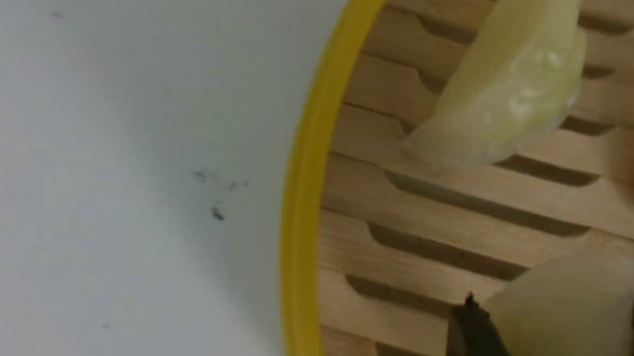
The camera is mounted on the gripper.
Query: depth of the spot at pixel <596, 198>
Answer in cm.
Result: The depth is 16.4 cm.
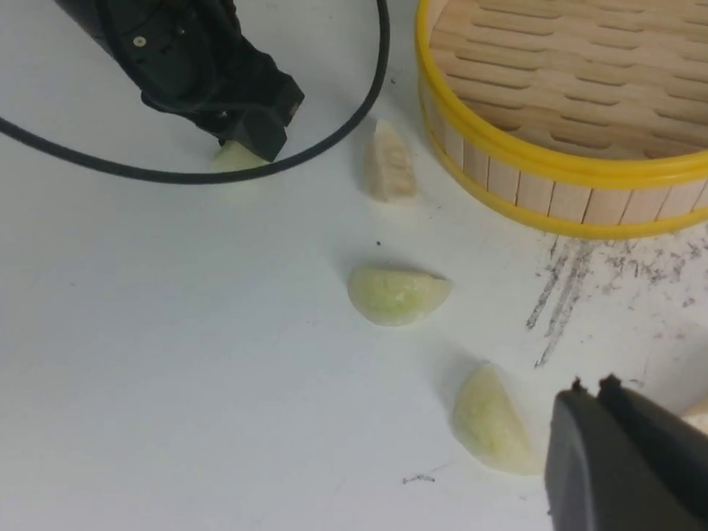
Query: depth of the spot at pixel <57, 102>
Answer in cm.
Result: The depth is 51.6 cm.
